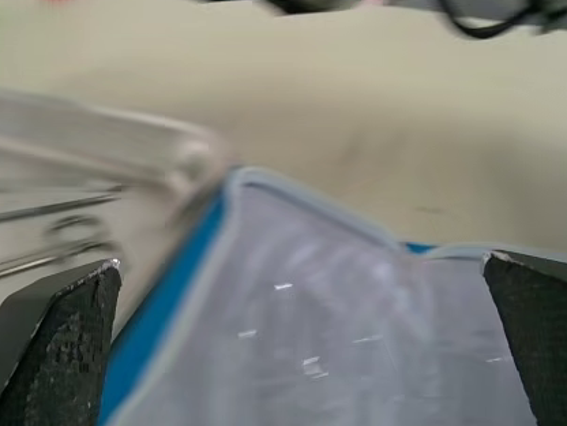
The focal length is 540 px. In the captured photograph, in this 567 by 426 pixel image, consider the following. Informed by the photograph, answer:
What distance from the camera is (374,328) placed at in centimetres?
19.8

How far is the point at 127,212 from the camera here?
25.5 cm

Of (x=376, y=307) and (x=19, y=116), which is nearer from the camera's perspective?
(x=376, y=307)

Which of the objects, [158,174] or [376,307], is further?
[158,174]

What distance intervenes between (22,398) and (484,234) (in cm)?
24.4

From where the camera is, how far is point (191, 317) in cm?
18.1

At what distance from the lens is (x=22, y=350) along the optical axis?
0.202 feet

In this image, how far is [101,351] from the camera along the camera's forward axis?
0.286 feet

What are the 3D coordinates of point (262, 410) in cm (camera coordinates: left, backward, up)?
(0.6, -15.9, -5.8)

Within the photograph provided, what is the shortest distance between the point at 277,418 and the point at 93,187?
170 mm

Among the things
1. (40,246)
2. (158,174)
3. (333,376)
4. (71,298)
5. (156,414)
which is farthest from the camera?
(158,174)

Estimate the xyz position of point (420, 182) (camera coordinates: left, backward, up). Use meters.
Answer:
(-0.077, -0.309, 0.017)

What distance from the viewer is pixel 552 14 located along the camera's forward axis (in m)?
0.28

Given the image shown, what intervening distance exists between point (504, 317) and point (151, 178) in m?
0.22

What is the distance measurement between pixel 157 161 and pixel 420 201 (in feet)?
0.47

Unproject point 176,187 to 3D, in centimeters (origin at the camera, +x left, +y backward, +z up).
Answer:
(5.5, -27.5, 1.3)

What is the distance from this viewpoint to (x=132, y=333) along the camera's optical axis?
0.557ft

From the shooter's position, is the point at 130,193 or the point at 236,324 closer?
the point at 236,324

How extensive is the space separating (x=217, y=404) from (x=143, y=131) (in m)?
0.18

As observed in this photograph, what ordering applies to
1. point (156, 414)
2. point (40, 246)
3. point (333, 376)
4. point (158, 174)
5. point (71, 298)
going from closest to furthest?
point (71, 298) → point (156, 414) → point (333, 376) → point (40, 246) → point (158, 174)

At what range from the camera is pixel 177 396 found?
0.500 feet

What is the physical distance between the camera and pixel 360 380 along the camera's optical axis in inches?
6.96

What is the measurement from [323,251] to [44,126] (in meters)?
0.18
